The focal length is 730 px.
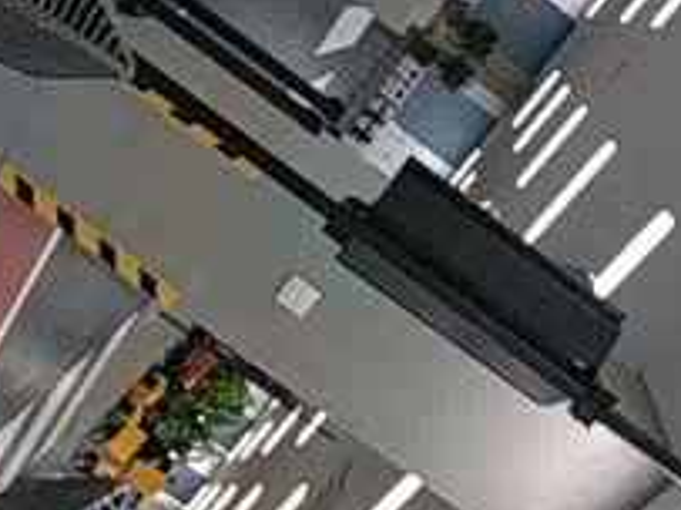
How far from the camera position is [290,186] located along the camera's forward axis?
1758mm

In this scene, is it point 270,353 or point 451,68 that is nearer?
point 270,353

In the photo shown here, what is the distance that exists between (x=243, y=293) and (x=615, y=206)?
11.538ft

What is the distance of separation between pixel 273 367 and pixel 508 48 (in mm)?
11431

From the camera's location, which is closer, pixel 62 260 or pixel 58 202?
pixel 58 202

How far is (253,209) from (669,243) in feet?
8.452

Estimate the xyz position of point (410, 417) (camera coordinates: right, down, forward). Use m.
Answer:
(0.270, 0.621, 2.730)

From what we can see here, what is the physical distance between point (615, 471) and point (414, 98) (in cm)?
1143.5

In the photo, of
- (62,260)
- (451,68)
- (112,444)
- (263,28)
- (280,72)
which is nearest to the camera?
(280,72)

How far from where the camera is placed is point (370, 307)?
8.662 feet

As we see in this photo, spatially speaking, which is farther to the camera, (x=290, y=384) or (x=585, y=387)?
(x=290, y=384)

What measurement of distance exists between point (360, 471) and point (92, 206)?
167.75 inches

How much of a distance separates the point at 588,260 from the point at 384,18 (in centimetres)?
312.5

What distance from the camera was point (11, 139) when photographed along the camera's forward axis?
2.689 metres

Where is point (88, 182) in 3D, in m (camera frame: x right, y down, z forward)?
(-0.901, -0.258, 2.692)

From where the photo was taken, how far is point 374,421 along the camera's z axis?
2.757 metres

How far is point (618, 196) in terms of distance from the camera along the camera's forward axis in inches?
208.20

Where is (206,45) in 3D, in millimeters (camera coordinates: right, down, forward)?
(-446, -704, 2499)

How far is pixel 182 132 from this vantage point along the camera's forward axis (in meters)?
2.584

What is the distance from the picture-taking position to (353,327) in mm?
2671

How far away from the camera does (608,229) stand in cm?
501.8

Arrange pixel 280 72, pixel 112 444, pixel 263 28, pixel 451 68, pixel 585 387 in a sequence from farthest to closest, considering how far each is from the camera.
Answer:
pixel 451 68
pixel 112 444
pixel 263 28
pixel 280 72
pixel 585 387

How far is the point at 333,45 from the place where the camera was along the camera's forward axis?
282.08 inches
